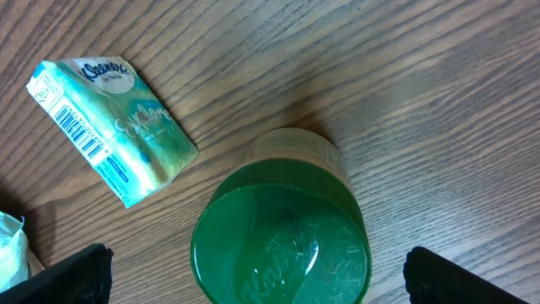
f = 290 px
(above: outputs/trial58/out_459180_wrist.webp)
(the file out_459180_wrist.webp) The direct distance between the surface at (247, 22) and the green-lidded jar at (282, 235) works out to 11.8 cm.
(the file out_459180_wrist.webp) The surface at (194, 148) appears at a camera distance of 18.1 cm.
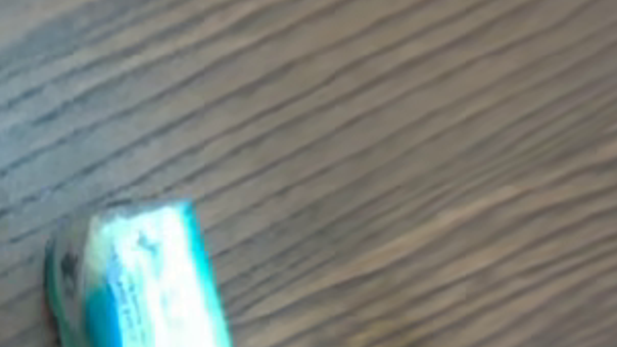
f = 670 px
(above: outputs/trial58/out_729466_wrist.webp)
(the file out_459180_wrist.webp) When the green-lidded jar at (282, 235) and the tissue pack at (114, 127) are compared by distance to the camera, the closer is the green-lidded jar.
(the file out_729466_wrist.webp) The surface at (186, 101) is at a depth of 20.1 cm.
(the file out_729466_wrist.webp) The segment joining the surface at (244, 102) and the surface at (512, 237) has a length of 11.0 cm.
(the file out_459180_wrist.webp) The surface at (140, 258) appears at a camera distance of 21.9 cm.
